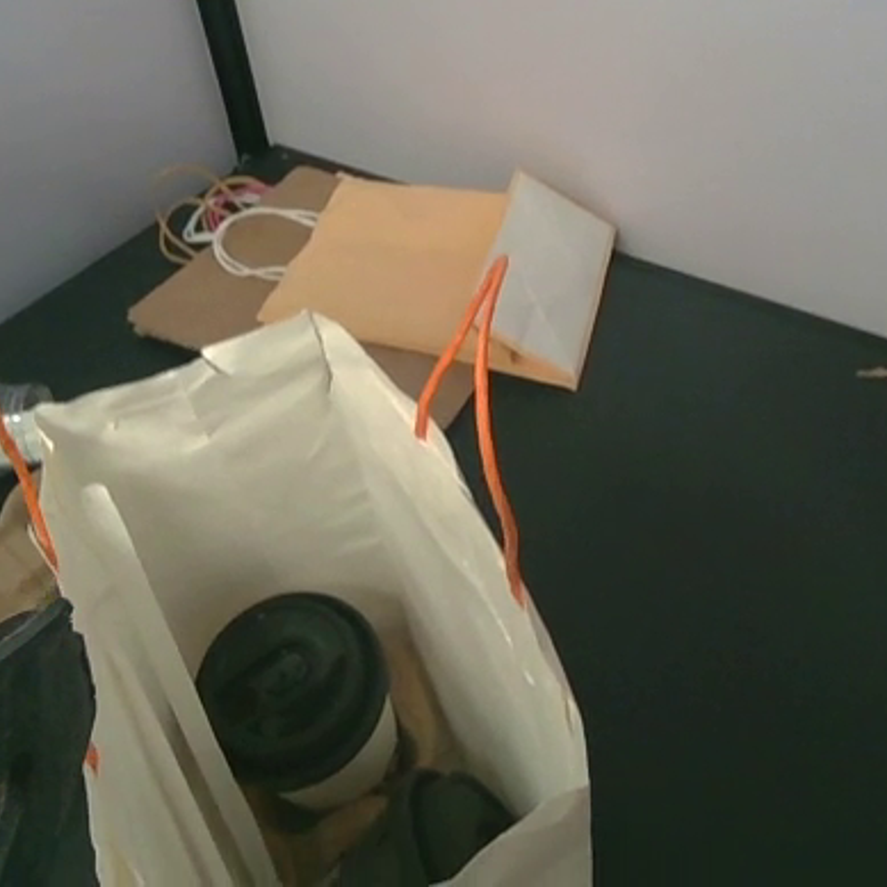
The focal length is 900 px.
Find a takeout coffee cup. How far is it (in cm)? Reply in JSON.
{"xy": [293, 676], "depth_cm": 39.5}
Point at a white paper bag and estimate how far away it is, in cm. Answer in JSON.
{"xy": [238, 477], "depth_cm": 38.3}
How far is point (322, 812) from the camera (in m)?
0.429
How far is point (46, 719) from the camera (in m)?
0.086
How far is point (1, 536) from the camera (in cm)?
53.1
